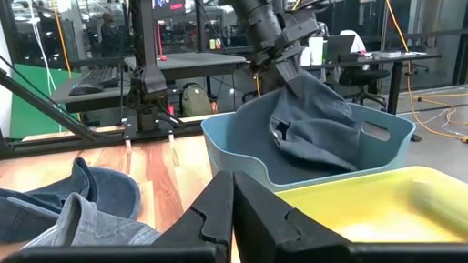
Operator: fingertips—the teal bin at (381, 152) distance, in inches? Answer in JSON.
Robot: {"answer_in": 16.6}
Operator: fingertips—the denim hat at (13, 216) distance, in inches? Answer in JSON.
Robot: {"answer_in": 15.4}
